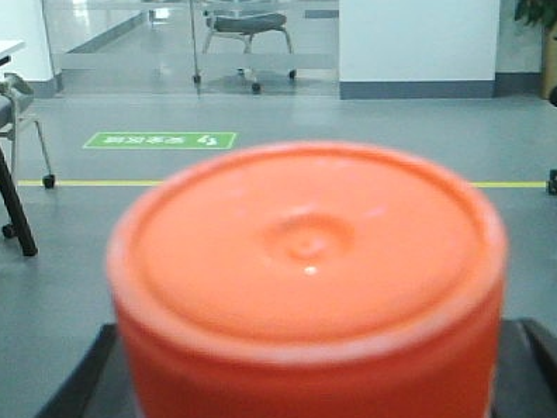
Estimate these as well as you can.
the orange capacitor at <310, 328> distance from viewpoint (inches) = 2.8
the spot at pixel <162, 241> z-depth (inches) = 3.3
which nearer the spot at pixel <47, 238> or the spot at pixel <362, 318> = spot at pixel <362, 318>
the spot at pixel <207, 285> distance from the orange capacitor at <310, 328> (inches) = 0.5
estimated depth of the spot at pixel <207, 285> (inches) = 3.0
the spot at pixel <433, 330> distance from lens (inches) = 2.7
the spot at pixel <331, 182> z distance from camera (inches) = 3.5
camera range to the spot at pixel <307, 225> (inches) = 3.3
